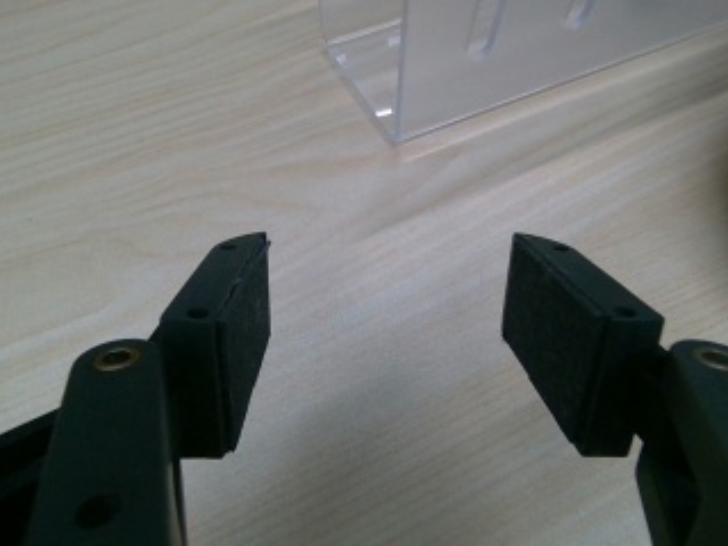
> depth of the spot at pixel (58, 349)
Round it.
About 14 centimeters
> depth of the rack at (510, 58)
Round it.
About 17 centimeters
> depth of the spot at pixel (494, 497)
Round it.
About 12 centimeters
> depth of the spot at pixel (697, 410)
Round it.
About 6 centimeters
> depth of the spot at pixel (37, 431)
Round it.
About 7 centimeters
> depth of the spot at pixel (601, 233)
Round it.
About 16 centimeters
